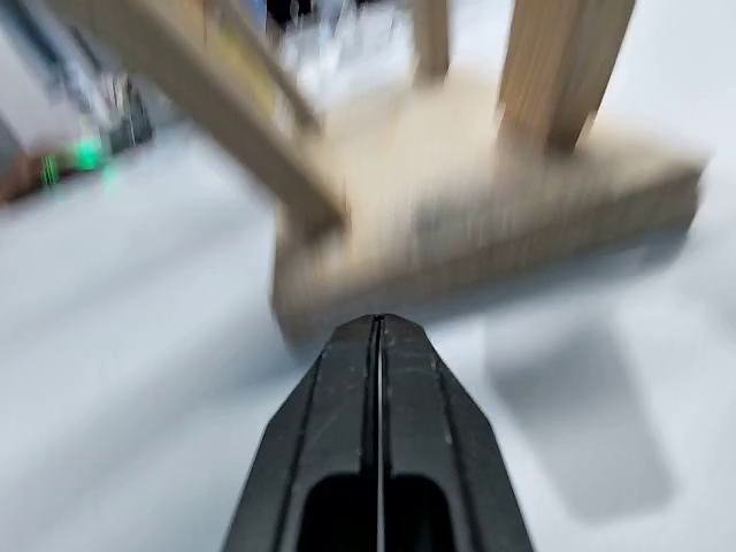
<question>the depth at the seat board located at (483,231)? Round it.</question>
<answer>Roughly 12 centimeters.</answer>
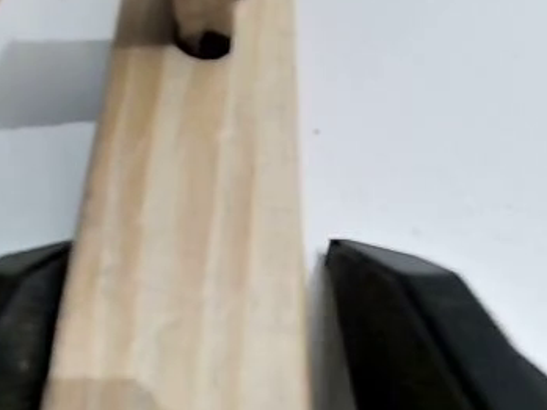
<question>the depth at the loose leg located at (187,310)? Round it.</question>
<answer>Roughly 7 centimeters.</answer>
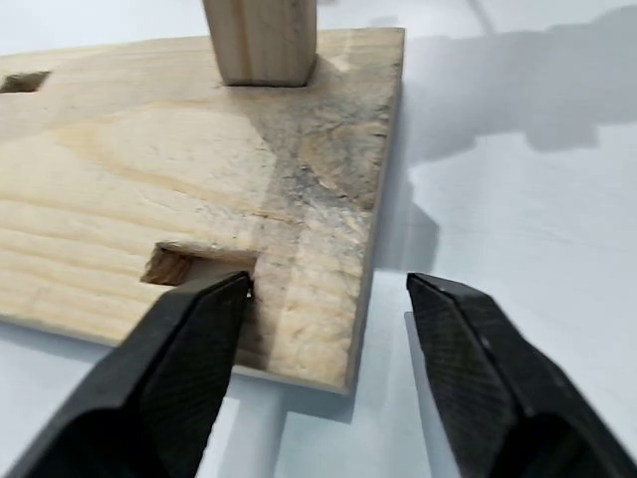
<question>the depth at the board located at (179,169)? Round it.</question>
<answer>Roughly 12 centimeters.</answer>
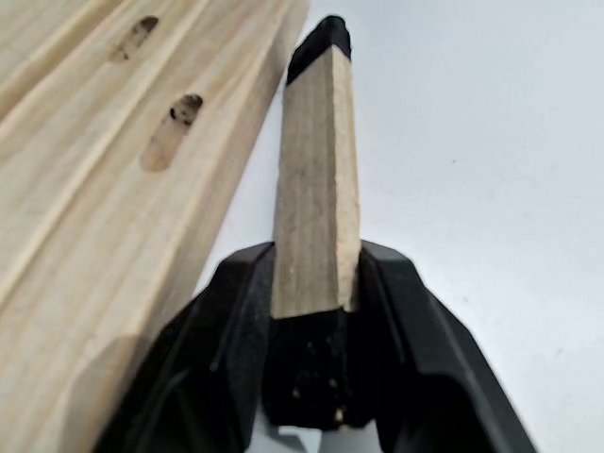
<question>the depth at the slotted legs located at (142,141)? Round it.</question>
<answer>Roughly 10 centimeters.</answer>
